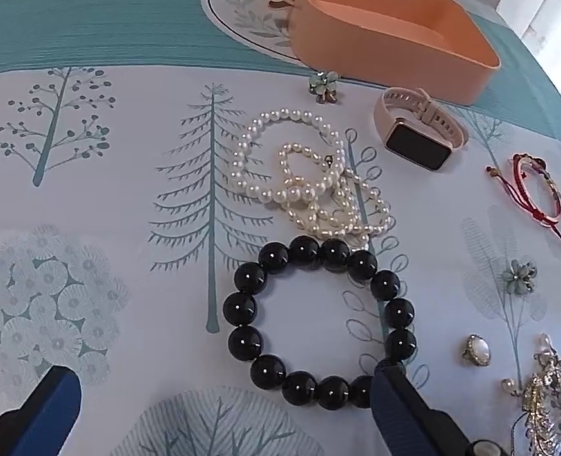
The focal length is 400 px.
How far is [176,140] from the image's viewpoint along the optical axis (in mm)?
218

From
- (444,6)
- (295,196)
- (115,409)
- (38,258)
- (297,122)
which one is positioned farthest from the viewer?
(444,6)

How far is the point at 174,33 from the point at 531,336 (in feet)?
1.073

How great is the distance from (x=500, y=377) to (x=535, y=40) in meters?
0.658

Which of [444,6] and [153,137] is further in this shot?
[444,6]

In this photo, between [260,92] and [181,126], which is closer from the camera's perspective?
[181,126]

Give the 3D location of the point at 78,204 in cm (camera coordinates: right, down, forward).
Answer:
(-10.4, -1.3, 18.6)

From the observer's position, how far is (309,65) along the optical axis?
27.7cm

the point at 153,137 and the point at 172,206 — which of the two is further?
the point at 153,137

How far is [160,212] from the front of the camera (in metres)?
0.193

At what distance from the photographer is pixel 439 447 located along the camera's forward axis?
0.072 metres

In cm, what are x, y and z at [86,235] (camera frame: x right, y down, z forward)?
(-9.5, 0.3, 17.9)

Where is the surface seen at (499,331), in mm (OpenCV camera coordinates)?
(130, 57, 201)

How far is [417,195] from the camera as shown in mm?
235

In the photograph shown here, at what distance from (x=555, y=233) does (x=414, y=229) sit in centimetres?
14.2

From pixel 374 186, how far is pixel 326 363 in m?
0.109

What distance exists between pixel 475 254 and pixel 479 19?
0.390 m

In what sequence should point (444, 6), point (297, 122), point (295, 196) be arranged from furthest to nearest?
point (444, 6)
point (297, 122)
point (295, 196)

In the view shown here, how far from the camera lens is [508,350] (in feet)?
0.645

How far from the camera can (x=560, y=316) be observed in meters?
0.218

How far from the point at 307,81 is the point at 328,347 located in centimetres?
18.2

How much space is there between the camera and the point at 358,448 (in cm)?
15.6

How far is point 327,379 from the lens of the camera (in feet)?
0.522
